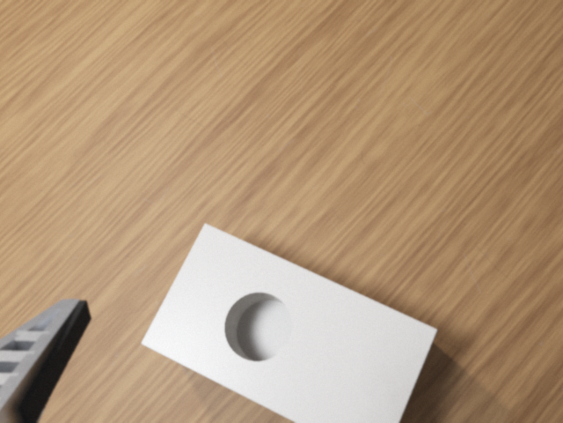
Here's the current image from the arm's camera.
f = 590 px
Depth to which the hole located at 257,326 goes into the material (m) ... 0.03
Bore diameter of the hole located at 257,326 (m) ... 0.04
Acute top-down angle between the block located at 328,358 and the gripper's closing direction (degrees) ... 24
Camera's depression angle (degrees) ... 72
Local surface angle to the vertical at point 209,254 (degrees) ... 90
